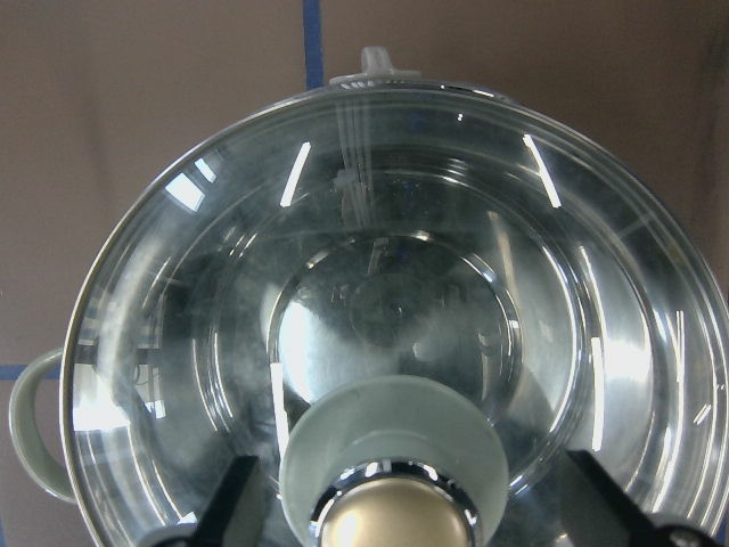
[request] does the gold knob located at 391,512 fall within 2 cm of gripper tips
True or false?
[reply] False
